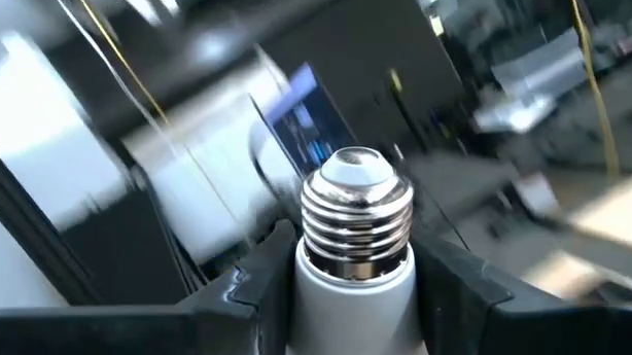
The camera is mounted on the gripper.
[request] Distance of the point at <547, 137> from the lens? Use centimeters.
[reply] 317.6 cm
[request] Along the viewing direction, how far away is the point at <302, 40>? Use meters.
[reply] 3.104 m
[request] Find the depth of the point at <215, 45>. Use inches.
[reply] 119.0 in
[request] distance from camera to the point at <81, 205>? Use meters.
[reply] 2.811 m
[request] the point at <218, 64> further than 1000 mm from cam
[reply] Yes
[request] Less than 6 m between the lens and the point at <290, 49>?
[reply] Yes
